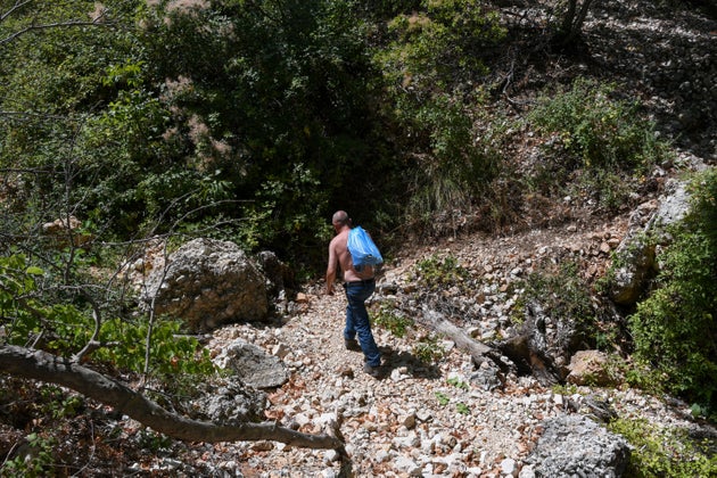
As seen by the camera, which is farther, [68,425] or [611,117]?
[611,117]

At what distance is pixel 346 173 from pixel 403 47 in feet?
6.99

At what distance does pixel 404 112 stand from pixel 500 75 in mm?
2133

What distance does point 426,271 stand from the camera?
6793 millimetres

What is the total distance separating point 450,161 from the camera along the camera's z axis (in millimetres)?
7789

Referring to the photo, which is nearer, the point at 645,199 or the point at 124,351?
the point at 124,351

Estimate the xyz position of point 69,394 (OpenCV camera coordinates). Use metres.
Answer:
(-2.06, 1.11, 3.88)

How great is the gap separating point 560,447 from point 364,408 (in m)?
1.61

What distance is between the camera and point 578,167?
7.63 m

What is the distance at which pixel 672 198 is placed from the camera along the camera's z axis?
651cm

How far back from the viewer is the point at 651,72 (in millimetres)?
9031

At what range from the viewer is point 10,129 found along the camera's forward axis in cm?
699

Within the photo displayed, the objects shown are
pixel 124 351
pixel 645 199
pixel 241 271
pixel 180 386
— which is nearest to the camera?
pixel 124 351

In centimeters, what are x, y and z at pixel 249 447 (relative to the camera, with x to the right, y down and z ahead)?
(-82, 157, 411)

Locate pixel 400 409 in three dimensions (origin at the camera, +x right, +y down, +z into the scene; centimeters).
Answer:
(36, 148, 473)

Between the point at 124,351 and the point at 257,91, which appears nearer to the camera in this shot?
the point at 124,351

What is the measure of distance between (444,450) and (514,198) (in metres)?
4.24

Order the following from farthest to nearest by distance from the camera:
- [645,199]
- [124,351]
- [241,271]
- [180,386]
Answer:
[645,199], [241,271], [180,386], [124,351]

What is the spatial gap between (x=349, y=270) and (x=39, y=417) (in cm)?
271

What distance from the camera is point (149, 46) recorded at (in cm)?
792

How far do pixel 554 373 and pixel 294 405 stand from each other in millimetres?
2773

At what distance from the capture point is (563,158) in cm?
773

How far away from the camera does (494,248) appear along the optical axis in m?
7.10
